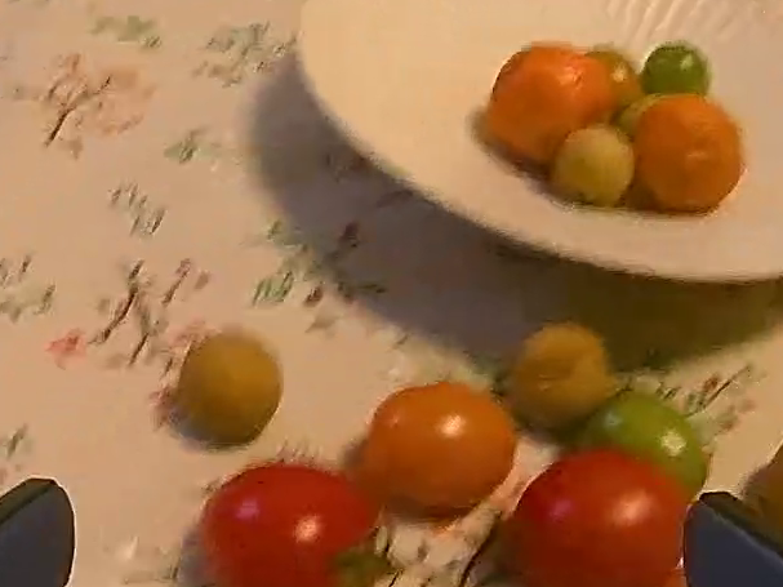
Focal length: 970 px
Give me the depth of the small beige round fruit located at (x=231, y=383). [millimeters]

228

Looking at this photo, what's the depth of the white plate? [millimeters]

345

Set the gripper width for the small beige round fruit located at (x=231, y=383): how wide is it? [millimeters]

25

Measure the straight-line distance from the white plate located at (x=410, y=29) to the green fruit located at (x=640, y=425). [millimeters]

182

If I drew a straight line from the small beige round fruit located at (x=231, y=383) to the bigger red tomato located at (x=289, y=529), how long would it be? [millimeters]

50

